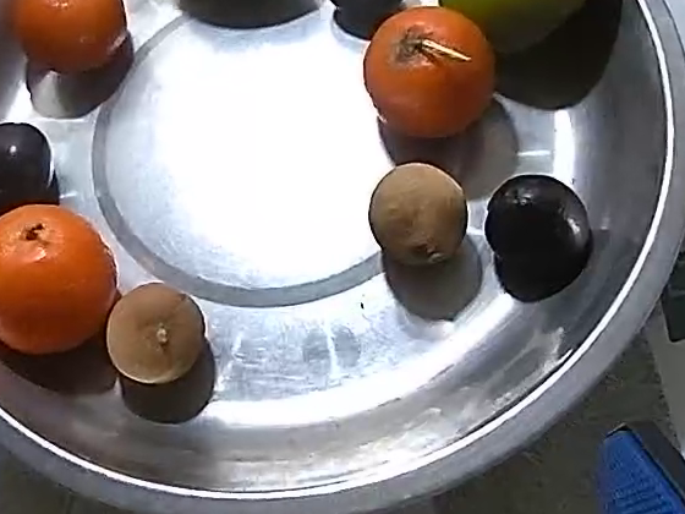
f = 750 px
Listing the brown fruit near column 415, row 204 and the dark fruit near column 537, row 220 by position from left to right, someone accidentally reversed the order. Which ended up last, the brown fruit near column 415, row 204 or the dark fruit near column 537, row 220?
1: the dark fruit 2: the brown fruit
2: the brown fruit
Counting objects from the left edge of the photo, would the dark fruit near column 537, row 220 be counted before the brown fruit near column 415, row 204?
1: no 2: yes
1: no
